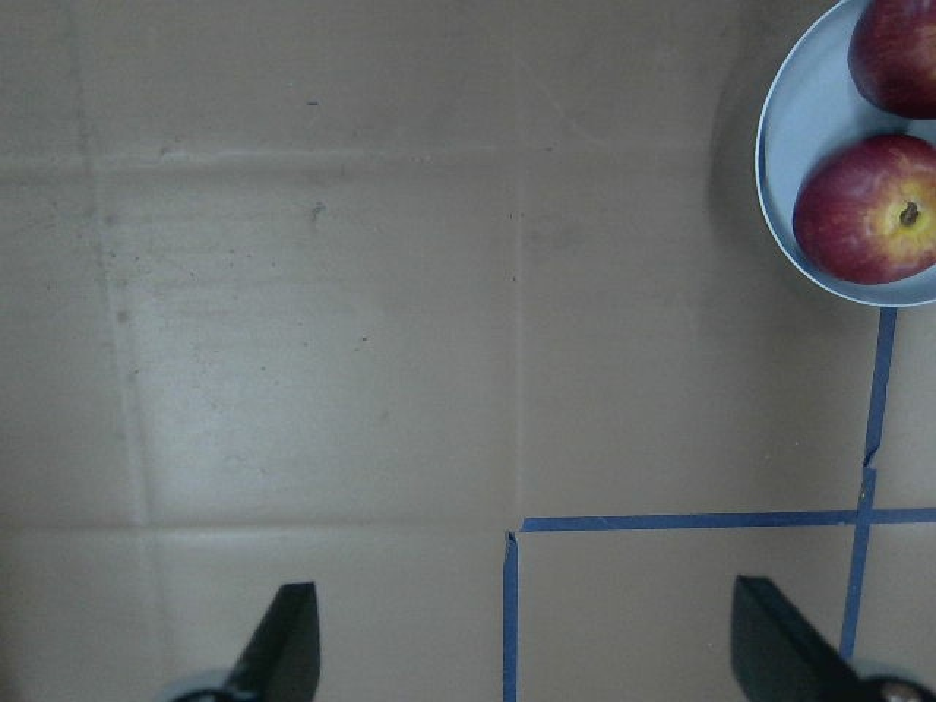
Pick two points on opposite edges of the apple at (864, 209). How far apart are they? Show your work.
Physical size ~ 7.5 cm
Opposite edges: (864, 139), (864, 282)
Size in pixels = 282 - 139 = 143 px
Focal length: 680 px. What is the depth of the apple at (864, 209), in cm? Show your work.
Depth = focal length * physical size / size in pixels = 680 * 7.5 / 143 = 35.7 cm
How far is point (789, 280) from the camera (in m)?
0.417
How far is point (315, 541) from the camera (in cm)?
45.0
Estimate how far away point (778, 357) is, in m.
0.427
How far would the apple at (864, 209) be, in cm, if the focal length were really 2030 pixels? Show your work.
Depth = focal length * physical size / size in pixels = 2030 * 7.5 / 143 = 106.5 cm
